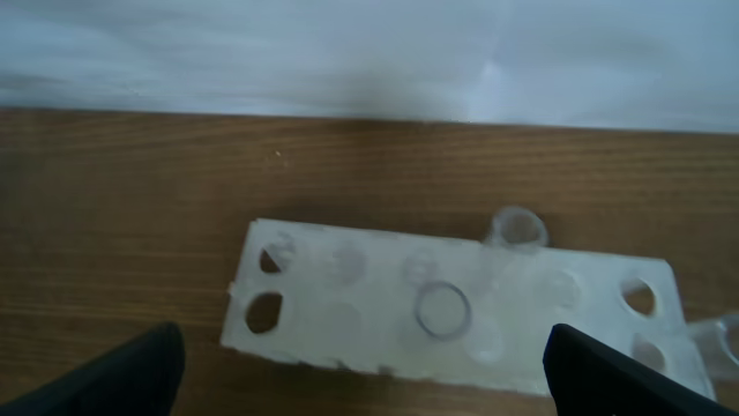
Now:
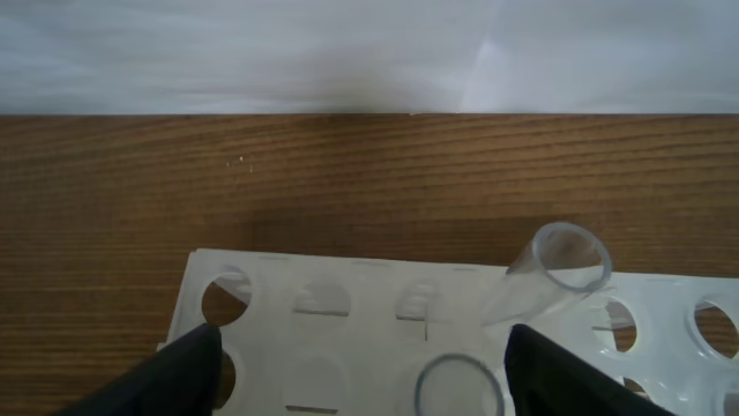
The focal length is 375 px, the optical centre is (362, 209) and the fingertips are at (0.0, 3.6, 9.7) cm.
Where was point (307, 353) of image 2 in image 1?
[336, 297]
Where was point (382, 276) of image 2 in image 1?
[393, 246]
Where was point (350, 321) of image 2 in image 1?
[368, 276]
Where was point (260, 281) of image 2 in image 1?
[303, 245]
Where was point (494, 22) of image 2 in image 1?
[496, 49]
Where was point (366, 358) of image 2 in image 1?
[378, 304]
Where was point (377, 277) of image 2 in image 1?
[389, 247]
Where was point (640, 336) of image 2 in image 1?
[580, 297]
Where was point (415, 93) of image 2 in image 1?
[427, 104]
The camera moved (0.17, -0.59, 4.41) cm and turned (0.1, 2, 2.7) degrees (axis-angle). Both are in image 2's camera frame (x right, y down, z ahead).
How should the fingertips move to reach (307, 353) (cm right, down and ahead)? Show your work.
Match in image 1: (336, 297)
Lens distortion: small
With the camera's turn undone = (336, 297) rotated by (-0.1, -2, -2.7) degrees = (327, 299)
Parallax in y = 299 - 353 = -54 px
Pixels from centre = 299 - 209 = 90 px
Depth = (focal length * move down - pixels from centre * move ahead) / parallax = (375 * (-0.59) - 90 * 4.41) / (-54) = (-221.25 - 396.9) / (-54) = -618.15 / (-54) = 11.4 cm
Right of the camera = (x - centre x) * depth / focal length = (307 - 362) * 11.4 / 375 = -1.7 cm
Down from the camera = (y - centre y) * depth / focal length = (353 - 209) * 11.4 / 375 = 4.4 cm
From the fingertips = (right, down, depth) - fingertips = (-1.7, 4.4, 11.4) - (0.0, 3.6, 9.7) = (-1.7, 0.8, 1.7) cm
Would the fingertips close on that exact spot? maybe
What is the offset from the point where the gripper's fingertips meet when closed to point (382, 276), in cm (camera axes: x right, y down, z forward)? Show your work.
Match in image 1: (393, 246)
Lens distortion: small
With the camera's turn undone = (393, 246) rotated by (-0.1, -2, -2.7) degrees = (382, 245)
Parallax in y = 245 - 276 = -31 px
Pixels from centre = 245 - 209 = 36 px
Depth = (focal length * move down - pixels from centre * move ahead) / parallax = (375 * (-0.59) - 36 * 4.41) / (-31) = (-221.25 - 158.76) / (-31) = -380.01 / (-31) = 12.3 cm
Right of the camera = (x - centre x) * depth / focal length = (382 - 362) * 12.3 / 375 = 0.7 cm
Down from the camera = (y - centre y) * depth / focal length = (276 - 209) * 12.3 / 375 = 2.2 cm
From the fingertips = (right, down, depth) - fingertips = (0.7, 2.2, 12.3) - (0.0, 3.6, 9.7) = (0.7, -1.4, 2.6) cm
Would the fingertips close on that exact spot? no
